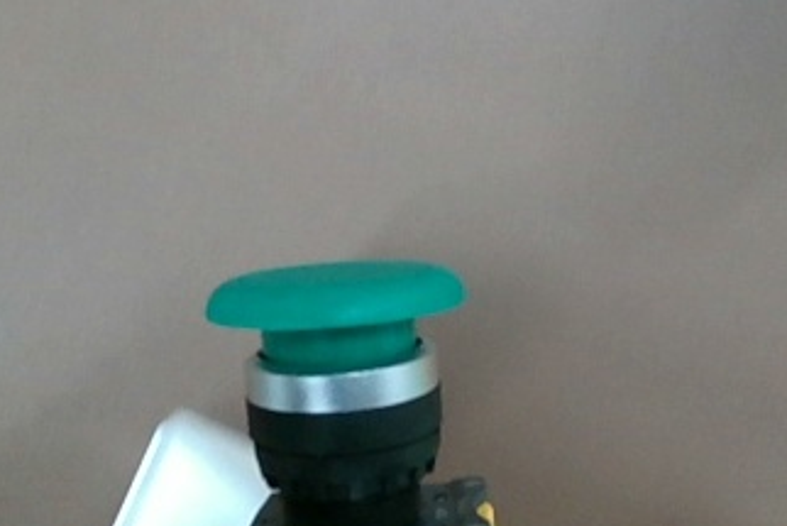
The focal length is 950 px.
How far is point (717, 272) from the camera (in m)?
0.333
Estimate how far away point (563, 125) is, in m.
0.324
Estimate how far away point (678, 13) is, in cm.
31.9
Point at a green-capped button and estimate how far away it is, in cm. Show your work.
Location: (331, 316)
Edge pixels: (219, 323), (441, 312)
Size in pixels = √((441 - 219)² + (323 - 312)²) = 222 px
Real size ≈ 3.3 cm
Depth = focal length × real size / size in pixels = 950 × 3.3 / 222 = 14.1 cm
